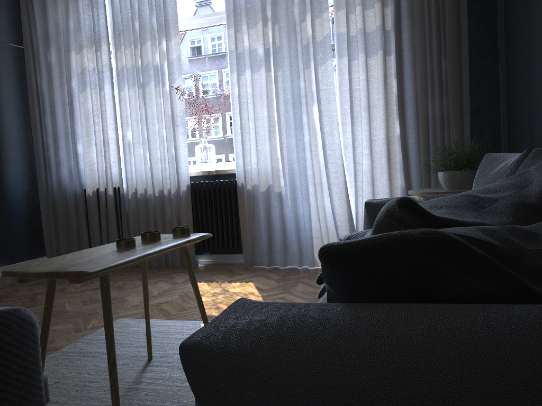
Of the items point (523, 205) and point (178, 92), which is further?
point (178, 92)

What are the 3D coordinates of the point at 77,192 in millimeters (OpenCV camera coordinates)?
(-1815, -167, 4404)

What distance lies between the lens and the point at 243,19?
12.5 ft

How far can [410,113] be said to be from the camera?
3474mm

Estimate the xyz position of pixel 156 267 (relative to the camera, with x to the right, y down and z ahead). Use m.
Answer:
(-1.03, 0.51, 4.21)

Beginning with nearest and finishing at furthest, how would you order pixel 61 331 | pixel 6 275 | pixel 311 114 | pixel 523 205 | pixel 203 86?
pixel 523 205 < pixel 6 275 < pixel 61 331 < pixel 311 114 < pixel 203 86

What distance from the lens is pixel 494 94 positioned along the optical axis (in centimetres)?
347

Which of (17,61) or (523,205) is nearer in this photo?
(523,205)

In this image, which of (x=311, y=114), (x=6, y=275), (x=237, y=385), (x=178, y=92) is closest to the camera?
(x=237, y=385)

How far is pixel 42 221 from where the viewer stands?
4534 millimetres

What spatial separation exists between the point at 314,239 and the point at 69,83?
8.78 feet

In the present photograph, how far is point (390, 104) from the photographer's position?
3.48 meters

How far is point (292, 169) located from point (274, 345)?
10.8ft

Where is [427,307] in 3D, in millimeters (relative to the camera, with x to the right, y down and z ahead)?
(178, 110, 532)

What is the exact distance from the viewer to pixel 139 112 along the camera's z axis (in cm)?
410

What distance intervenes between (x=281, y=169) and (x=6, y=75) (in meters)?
2.85

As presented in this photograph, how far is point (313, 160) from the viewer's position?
12.0 feet

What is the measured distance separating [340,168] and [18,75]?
332 cm

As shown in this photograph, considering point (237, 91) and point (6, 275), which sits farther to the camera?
point (237, 91)

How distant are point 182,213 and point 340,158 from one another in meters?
1.44

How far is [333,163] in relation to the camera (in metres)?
3.62

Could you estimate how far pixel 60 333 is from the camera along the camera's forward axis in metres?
2.47

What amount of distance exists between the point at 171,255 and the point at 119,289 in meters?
0.79
